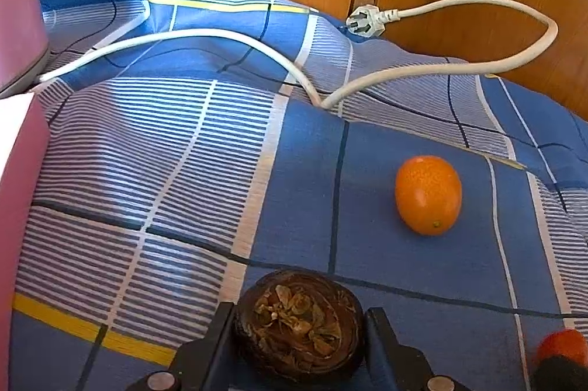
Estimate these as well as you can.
> Sweeping your gaze from the left side of the picture, which of the red fruit at pixel (563,348) or the dark brown wrinkled fruit at pixel (299,328) would you notice earlier?
the dark brown wrinkled fruit
> With the photo rotated by one half turn, is the red fruit at pixel (563,348) to the left or right of the dark brown wrinkled fruit at pixel (299,328)?
left
